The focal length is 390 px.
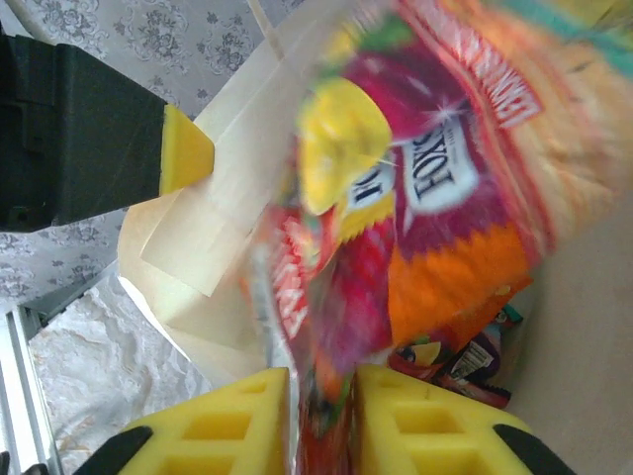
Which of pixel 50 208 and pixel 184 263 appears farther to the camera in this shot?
pixel 184 263

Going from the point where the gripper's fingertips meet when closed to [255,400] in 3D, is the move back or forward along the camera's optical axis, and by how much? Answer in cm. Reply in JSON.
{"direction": "back", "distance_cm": 2.0}

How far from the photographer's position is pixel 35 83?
4.72 inches

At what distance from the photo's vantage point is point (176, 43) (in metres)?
0.42

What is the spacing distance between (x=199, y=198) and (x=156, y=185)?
0.105ft

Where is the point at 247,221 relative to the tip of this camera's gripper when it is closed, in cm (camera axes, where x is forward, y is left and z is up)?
(9.9, 3.6, 4.4)

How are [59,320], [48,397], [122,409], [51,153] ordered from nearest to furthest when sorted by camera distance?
[51,153] → [122,409] → [48,397] → [59,320]

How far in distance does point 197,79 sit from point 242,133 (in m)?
0.33

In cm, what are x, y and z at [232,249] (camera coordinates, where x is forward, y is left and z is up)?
(18.6, 4.1, -0.6)

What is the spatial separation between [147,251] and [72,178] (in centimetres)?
4.2

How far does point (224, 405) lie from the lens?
72mm

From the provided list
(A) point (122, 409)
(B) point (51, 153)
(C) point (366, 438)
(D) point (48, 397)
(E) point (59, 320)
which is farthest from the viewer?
(E) point (59, 320)

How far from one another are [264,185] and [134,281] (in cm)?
7.6

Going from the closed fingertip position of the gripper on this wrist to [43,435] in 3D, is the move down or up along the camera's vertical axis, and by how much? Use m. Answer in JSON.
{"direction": "down", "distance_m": 0.182}

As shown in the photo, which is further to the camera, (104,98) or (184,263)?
(184,263)

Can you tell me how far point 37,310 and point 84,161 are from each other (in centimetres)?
53.4

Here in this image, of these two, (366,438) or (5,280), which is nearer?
(366,438)

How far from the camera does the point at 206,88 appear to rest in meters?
0.48

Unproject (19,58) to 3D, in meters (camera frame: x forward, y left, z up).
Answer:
(0.117, 0.091, 0.055)

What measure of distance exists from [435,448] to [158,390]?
41.2 cm

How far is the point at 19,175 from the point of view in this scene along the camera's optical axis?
124 mm

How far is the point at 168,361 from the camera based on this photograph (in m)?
0.41

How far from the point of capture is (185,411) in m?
0.07

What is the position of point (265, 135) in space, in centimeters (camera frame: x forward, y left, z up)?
(19.1, 2.6, 5.1)

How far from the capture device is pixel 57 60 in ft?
0.40

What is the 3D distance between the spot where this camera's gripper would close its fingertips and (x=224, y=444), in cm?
3.8

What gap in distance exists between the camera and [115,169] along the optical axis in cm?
13.6
